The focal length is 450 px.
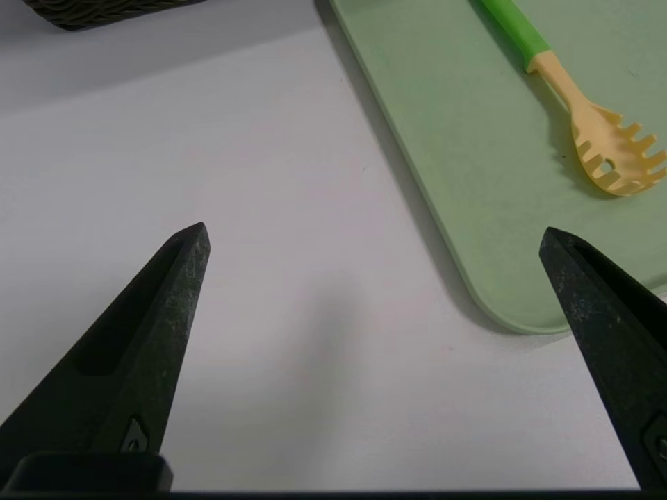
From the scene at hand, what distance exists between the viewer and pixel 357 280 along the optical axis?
0.737ft

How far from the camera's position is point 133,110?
0.854ft

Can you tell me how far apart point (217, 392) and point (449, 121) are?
190 millimetres

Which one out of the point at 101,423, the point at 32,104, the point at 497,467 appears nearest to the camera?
the point at 101,423

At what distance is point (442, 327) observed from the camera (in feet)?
0.709

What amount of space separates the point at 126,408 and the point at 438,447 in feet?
0.525

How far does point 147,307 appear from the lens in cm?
9.0

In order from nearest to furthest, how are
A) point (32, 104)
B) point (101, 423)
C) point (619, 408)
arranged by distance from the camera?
1. point (101, 423)
2. point (619, 408)
3. point (32, 104)

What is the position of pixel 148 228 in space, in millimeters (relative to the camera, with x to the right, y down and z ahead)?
(-97, -11, 234)

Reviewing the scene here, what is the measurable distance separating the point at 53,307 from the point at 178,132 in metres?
0.113

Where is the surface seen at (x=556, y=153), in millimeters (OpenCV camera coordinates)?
(125, -54, 248)

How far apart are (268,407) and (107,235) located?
0.398 ft

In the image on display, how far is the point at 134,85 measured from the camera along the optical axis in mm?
267

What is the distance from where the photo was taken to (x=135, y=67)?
10.69 inches

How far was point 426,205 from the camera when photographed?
240 mm

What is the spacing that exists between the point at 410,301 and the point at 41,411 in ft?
0.571

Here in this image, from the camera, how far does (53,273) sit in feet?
0.738

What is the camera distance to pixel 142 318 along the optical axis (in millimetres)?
87

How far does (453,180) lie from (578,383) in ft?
0.384

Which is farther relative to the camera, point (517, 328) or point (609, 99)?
point (609, 99)

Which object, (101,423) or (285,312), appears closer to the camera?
(101,423)

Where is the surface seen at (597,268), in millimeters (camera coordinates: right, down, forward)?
(61, 4, 103)

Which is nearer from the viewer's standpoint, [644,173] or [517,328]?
[517,328]
